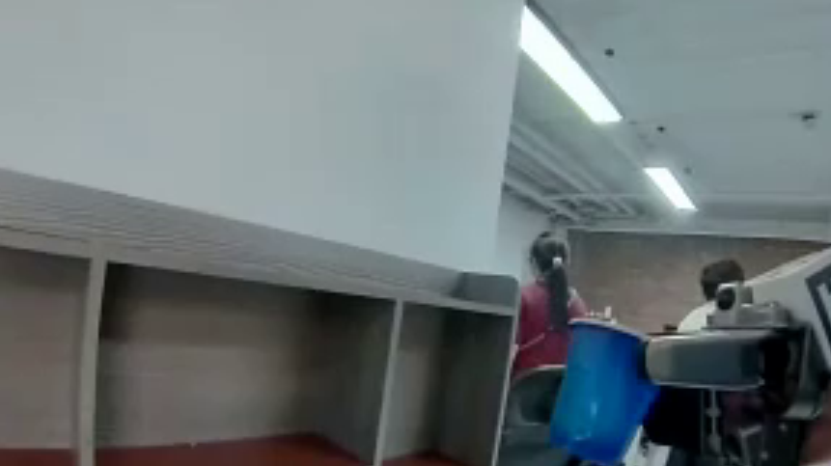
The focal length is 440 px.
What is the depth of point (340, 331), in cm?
56.6
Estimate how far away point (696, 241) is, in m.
4.440
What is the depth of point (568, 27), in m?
2.197
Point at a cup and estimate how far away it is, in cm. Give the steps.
Pixel: (603, 403)
Endpoints: (562, 385), (650, 403)
Apparent span = sqrt((650 - 562)^2 + (403 - 385)^2) = 90 px
Real span: about 5.1 cm
Distance = focal length * real span / apparent span = 440 * 5.1 / 90 = 24.9 cm
